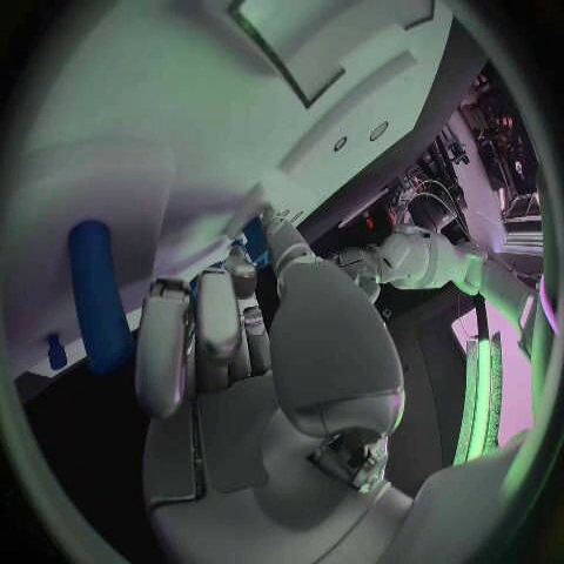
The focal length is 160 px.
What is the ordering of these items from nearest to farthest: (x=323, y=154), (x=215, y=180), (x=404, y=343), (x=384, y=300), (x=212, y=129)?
(x=212, y=129) → (x=215, y=180) → (x=323, y=154) → (x=404, y=343) → (x=384, y=300)

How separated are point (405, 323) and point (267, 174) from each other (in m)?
2.941

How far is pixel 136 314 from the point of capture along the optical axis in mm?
134

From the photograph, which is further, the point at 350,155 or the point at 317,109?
the point at 350,155

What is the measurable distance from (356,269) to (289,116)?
10.79 inches

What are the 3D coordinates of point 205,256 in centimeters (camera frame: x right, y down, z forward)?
(-7.4, -2.0, 14.9)

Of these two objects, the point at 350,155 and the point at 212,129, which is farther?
the point at 350,155

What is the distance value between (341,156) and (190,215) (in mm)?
130

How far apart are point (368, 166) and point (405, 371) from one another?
7.396ft

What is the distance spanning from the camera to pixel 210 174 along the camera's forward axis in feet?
0.226

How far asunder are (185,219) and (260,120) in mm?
62

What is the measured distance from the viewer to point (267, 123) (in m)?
0.061

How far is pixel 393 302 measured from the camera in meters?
2.378

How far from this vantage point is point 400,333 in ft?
6.710

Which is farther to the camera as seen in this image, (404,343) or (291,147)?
(404,343)

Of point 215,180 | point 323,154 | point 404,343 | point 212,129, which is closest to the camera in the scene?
point 212,129

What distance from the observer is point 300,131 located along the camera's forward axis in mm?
77

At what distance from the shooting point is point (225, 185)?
0.271 feet

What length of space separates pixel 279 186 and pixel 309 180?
0.035 metres

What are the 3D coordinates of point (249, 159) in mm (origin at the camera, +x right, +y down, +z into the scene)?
(-15, -55, 77)

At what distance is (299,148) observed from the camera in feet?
0.297

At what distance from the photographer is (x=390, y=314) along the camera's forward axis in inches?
96.47

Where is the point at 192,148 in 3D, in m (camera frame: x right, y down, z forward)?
(-0.034, -0.043, 0.049)
